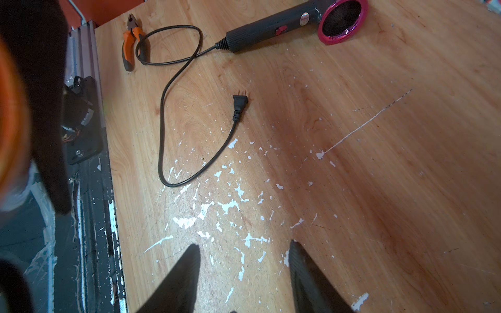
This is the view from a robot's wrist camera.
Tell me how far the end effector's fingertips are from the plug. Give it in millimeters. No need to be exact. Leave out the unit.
254
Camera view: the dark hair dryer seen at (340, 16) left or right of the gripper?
right
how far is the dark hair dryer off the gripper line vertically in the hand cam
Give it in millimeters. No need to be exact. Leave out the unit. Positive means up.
148
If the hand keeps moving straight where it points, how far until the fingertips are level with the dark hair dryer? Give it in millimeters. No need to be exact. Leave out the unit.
306
